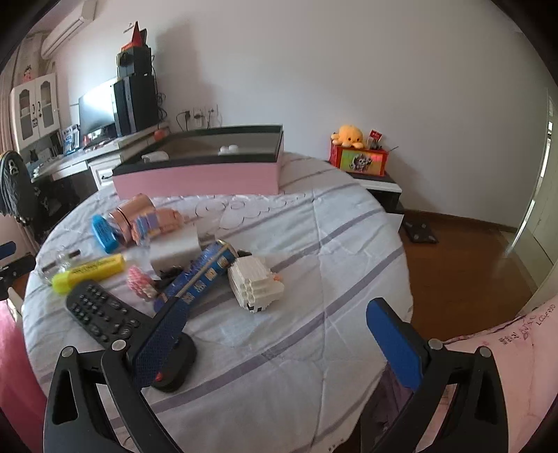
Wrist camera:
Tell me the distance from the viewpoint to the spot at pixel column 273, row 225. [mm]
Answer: 229 millimeters.
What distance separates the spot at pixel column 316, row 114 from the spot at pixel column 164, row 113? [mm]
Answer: 1036 millimeters.
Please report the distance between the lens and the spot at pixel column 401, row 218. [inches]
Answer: 43.7 inches.
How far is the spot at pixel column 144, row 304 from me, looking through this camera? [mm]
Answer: 148 millimeters.
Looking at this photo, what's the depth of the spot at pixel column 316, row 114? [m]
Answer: 1.160 meters.
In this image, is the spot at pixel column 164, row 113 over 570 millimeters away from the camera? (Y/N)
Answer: Y.
